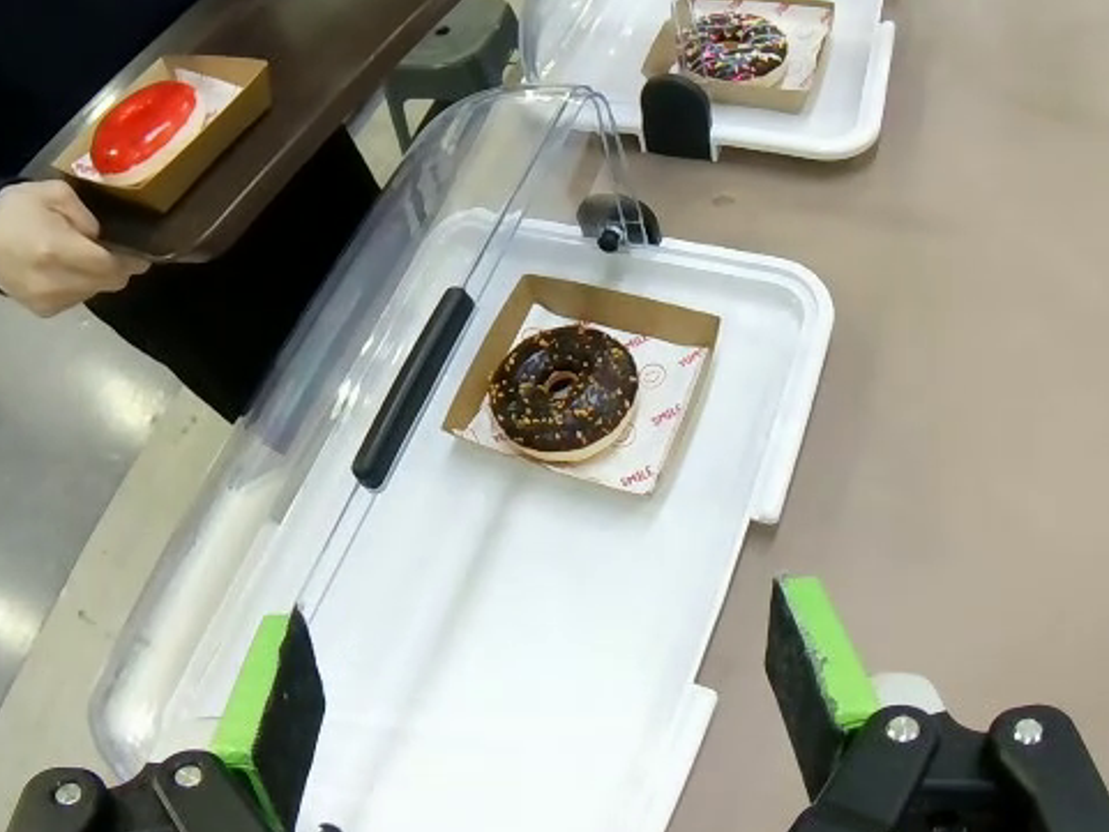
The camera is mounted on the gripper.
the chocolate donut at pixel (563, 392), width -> 0.092m.
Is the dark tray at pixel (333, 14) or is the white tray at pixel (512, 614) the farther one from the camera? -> The dark tray.
